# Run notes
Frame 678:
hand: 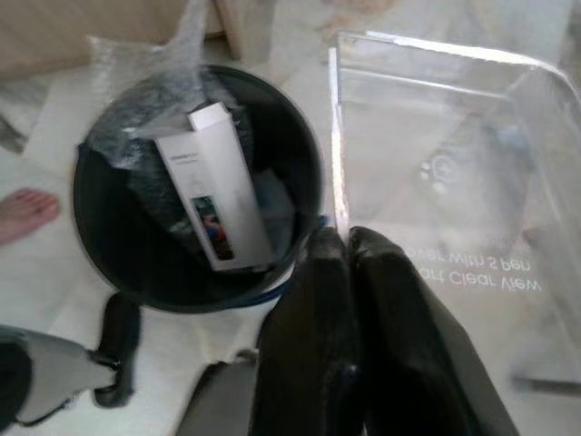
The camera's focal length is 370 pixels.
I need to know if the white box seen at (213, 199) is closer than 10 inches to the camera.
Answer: No.
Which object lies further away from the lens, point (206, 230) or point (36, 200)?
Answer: Point (36, 200).
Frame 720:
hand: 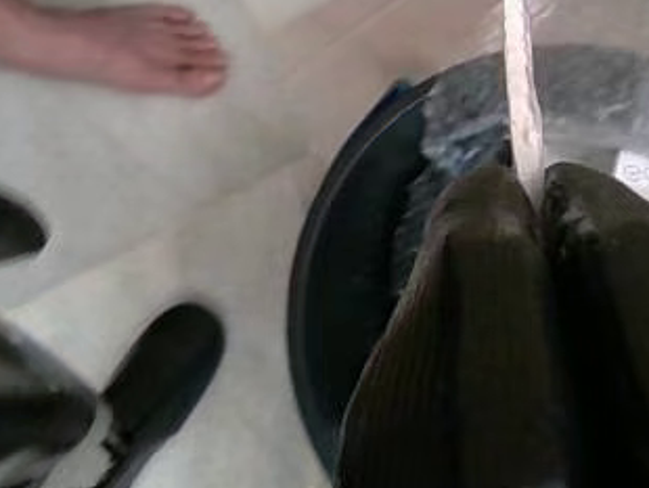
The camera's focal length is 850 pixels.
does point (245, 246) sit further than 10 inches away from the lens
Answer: Yes.
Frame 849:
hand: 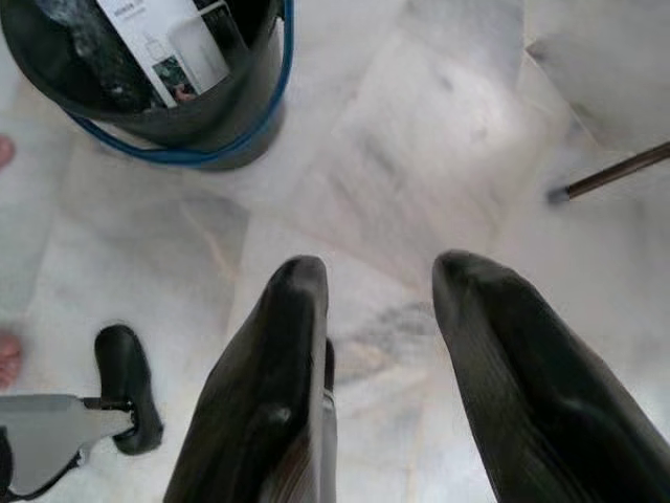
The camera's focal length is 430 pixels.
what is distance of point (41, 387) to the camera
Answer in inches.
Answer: 26.1 inches.
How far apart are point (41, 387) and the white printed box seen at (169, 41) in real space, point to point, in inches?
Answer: 21.9 inches.
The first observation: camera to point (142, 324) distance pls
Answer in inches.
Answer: 26.0 inches.
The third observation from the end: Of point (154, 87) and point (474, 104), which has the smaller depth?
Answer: Point (474, 104).
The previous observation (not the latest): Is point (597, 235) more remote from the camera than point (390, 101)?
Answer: No.
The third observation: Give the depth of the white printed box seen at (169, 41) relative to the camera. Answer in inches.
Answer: 21.5 inches.
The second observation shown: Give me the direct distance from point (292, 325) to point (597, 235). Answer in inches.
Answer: 15.9 inches.
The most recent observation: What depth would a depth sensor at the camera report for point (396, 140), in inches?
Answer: 27.2 inches.
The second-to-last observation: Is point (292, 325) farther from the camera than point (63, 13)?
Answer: No.
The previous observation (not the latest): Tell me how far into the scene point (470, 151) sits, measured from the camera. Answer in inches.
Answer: 19.4 inches.
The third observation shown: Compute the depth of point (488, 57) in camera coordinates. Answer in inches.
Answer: 27.8 inches.
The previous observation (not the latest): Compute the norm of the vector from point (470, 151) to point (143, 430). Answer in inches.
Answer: 14.2 inches.
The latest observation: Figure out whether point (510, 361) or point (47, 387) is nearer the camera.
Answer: Point (510, 361).
